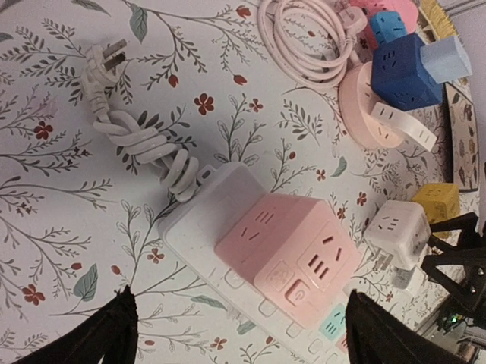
Suppose a gust pushed the strip located at (199,214) leftward in the camera's view. Would that bring it nearer to the pink cube located at (292,254) side to side?
no
Sliding the pink cube located at (292,254) straight sideways in the image until it meets the strip located at (199,214), which direction would it travel: right or left?
left
